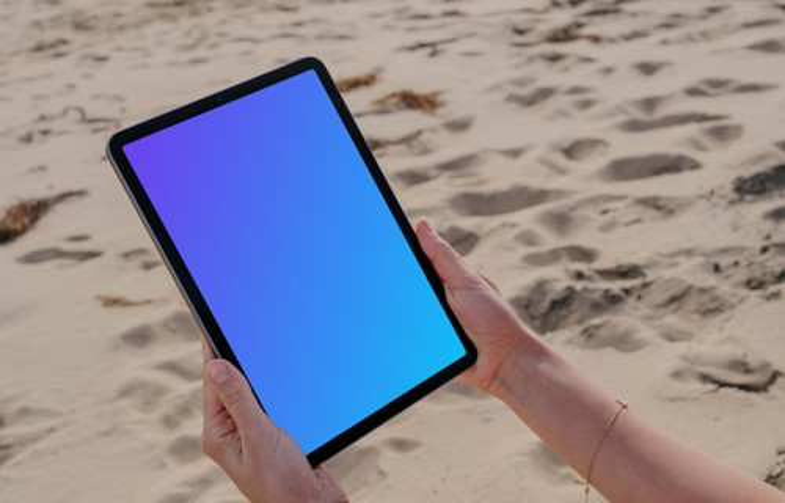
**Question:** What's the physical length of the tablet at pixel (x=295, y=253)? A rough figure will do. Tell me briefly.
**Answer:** 24 cm, roughly.

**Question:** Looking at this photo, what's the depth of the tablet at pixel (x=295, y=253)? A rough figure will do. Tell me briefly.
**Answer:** 78 cm.

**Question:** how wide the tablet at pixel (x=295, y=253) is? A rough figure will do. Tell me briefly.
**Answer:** 15 cm

